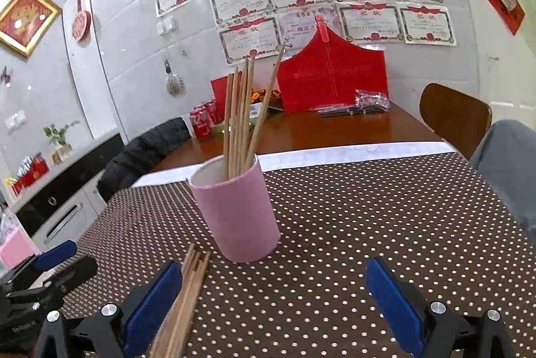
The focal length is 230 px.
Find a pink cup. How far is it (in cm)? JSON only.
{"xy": [236, 208], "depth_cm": 22.9}
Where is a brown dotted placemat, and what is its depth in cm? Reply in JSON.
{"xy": [292, 353], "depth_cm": 16.4}
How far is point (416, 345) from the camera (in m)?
0.055
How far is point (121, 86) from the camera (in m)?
1.061
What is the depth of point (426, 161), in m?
0.354
